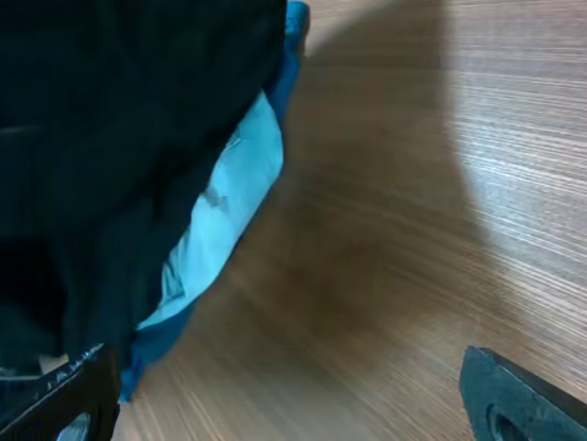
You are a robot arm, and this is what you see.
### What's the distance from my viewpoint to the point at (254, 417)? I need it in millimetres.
392 mm

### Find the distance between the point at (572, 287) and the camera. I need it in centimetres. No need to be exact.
25 cm

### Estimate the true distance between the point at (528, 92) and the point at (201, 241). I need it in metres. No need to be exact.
0.35 m

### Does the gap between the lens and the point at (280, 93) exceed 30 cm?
yes

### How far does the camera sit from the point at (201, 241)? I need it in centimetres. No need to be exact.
46 cm

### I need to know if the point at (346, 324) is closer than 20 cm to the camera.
no

